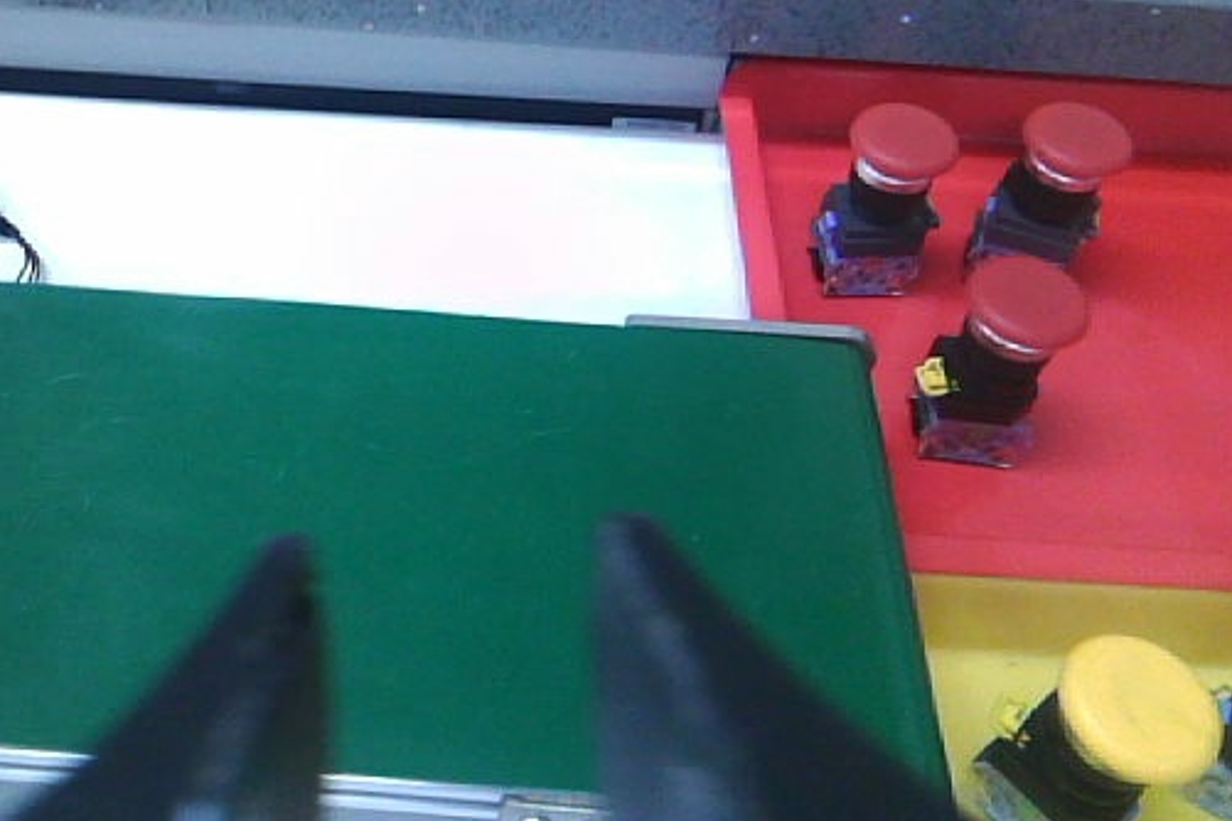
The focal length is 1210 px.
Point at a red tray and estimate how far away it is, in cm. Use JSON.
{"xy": [1122, 497], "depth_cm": 43.2}
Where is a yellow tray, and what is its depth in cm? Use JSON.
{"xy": [997, 635], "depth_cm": 38.8}
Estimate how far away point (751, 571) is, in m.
0.33
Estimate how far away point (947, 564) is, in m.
0.38
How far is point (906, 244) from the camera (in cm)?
46.8
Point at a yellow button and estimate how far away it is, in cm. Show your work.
Position in the image: (1137, 714)
Edge pixels: (1061, 710), (1216, 710)
Apparent size = 1216 - 1061 = 155 px
True size ≈ 3.9 cm
Depth = focal length * true size / apparent size = 1210 * 3.9 / 155 = 30.4 cm
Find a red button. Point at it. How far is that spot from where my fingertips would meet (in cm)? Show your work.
Where the fingertips would meet: pixel (476, 618), depth ≈ 11.7 cm
Red button: pixel (1029, 301), depth ≈ 39.3 cm
Forward = object depth - fingertip depth = 39.3 - 11.7 = 27.6 cm
Right of the fingertips ≈ 18.5 cm
Down from the fingertips ≈ -2.7 cm
Straight-line distance = sqrt(forward^2 + right^2 + down^2) = sqrt(27.6^2 + 18.5^2 + (-2.7)^2) = 33.3 cm
